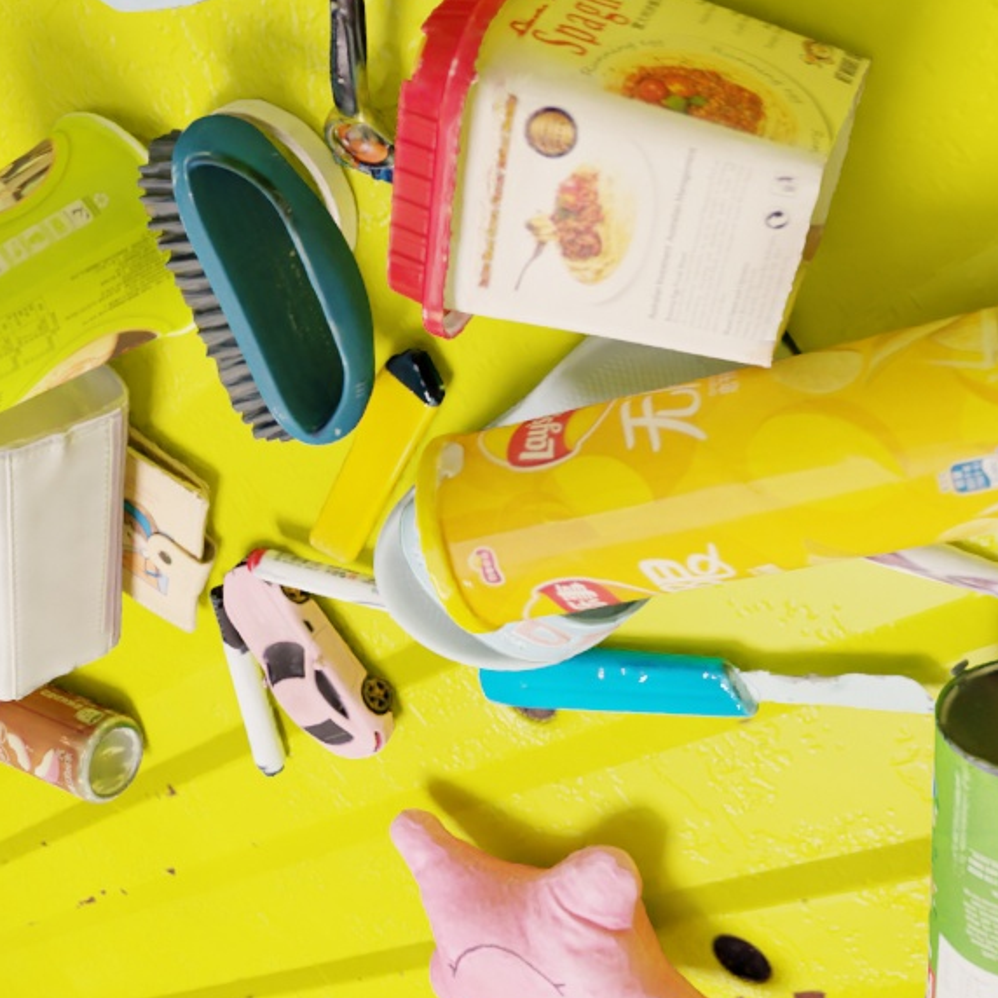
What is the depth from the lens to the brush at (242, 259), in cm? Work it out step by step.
Edges: (196, 119), (342, 440)
True size across the line of sight ≈ 14.1 cm
Apparent size = √((342 - 196)² + (440 - 119)²) = 353 px
Focal length ≈ 1600 px
Depth = focal length · true size / apparent size = 1600 · 14.1 / 353 = 63.9 cm
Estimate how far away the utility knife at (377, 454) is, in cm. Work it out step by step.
Edges: (427, 351), (331, 557)
True size across the line of sight ≈ 10.3 cm
Apparent size = √((427 - 331)² + (557 - 351)²) = 227 px
Depth = focal length · true size / apparent size = 1600 · 10.3 / 227 = 72.6 cm
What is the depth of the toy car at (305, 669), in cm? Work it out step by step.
Edges: (231, 569), (282, 769)
True size across the line of sight ≈ 10.6 cm
Apparent size = √((282 - 231)² + (769 - 569)²) = 206 px
Depth = focal length · true size / apparent size = 1600 · 10.6 / 206 = 82.3 cm
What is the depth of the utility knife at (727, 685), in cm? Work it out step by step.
Edges: (477, 676), (928, 693)
True size across the line of sight ≈ 19.1 cm
Apparent size = √((928 - 477)² + (693 - 676)²) = 451 px
Depth = focal length · true size / apparent size = 1600 · 19.1 / 451 = 67.8 cm
